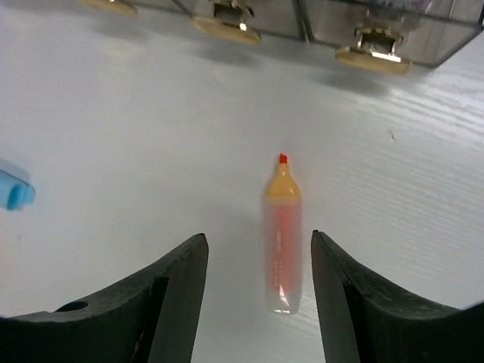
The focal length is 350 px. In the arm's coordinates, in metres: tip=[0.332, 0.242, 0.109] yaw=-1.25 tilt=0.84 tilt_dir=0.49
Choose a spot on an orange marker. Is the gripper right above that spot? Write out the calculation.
Orange marker: at (283, 198)
Spot straight below the gripper: (283, 220)
Gap right in the image ≈ 0.001 m
Gap up in the image ≈ 0.015 m
Image right, in the arm's axes = (cos(yaw), sin(yaw)) = (cos(-1.25), sin(-1.25)) = (0.315, -0.949)
Image up, in the arm's axes = (-sin(yaw), cos(yaw)) = (0.949, 0.315)
Move = gap right * image right + gap up * image up = 0.001 * (0.315, -0.949) + 0.015 * (0.949, 0.315) = (0.015, 0.004) m
New position = tip + move = (0.332, 0.242) + (0.015, 0.004) = (0.347, 0.246) m
Length of the move = sqrt(0.015^2 + 0.004^2) = 0.016 m
Lined up (within 0.02 m)? 0.016 < 0.02, so yes
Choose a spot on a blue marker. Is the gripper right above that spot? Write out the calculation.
Blue marker: at (10, 192)
Spot straight below the gripper: (283, 220)
Gap right in the image ≈ -0.201 m
Gap up in the image ≈ 0.018 m
Image right, in the arm's axes = (cos(yaw), sin(yaw)) = (cos(-1.25), sin(-1.25)) = (0.315, -0.949)
Image up, in the arm's axes = (-sin(yaw), cos(yaw)) = (0.949, 0.315)
Move = gap right * image right + gap up * image up = -0.201 * (0.315, -0.949) + 0.018 * (0.949, 0.315) = (-0.046, 0.196) m
New position = tip + move = (0.332, 0.242) + (-0.046, 0.196) = (0.286, 0.438) m
Length of the move = sqrt((-0.046)^2 + 0.196^2) = 0.201 m
Lined up (within 0.02 m)? 0.201 >= 0.02, so no
